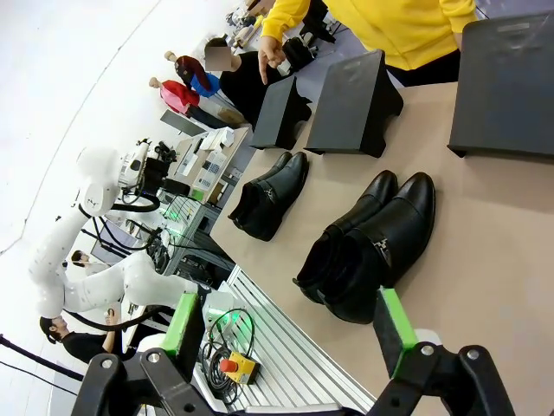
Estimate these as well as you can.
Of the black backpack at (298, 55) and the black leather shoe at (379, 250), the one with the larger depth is the black backpack.
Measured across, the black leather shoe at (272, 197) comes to 10.8 centimetres.
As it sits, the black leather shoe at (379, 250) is 9.4 centimetres tall.
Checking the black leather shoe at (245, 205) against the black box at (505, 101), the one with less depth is the black box.
